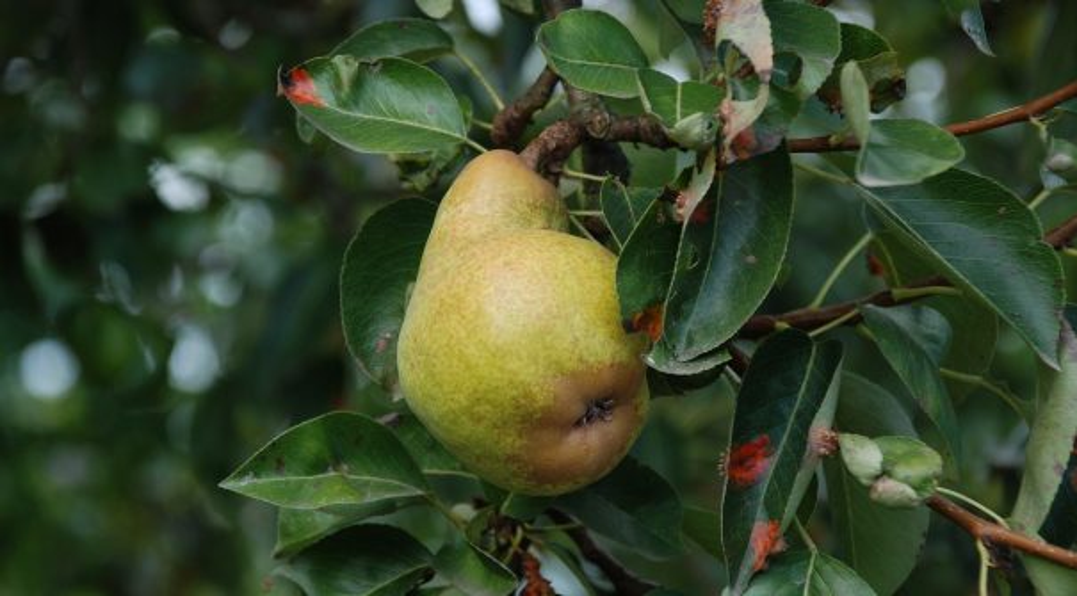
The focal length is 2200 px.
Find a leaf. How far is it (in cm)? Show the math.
Position in the image: (728, 255)
Opposite edges: (680, 360), (777, 152)
Size in the image = sqrt((777 - 680)^2 + (360 - 152)^2) = 230 px
Physical size: about 6.7 cm
Depth = focal length * physical size / size in the image = 2200 * 6.7 / 230 = 64.1 cm
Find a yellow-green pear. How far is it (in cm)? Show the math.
Position in the image: (518, 337)
Opposite edges: (476, 159), (558, 493)
Size in the image = sqrt((558 - 476)^2 + (493 - 159)^2) = 344 px
Physical size: about 10.0 cm
Depth = focal length * physical size / size in the image = 2200 * 10.0 / 344 = 64.0 cm
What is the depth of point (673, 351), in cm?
63.1
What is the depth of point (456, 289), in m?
0.636
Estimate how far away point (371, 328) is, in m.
0.733
